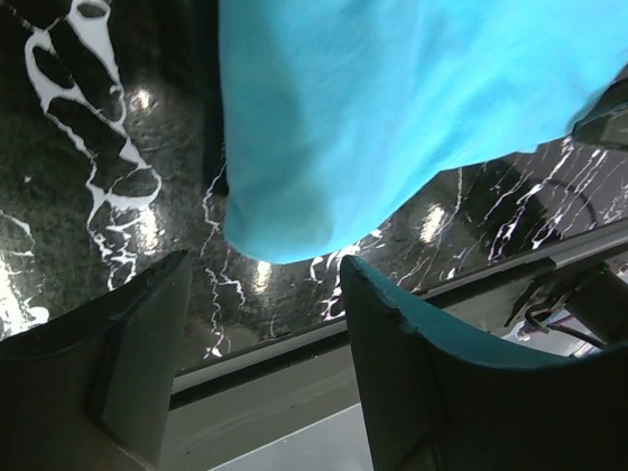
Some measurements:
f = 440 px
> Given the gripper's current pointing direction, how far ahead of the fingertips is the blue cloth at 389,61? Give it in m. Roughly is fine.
0.04 m
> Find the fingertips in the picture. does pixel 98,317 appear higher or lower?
lower
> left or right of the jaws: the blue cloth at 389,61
right
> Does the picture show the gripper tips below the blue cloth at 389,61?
yes
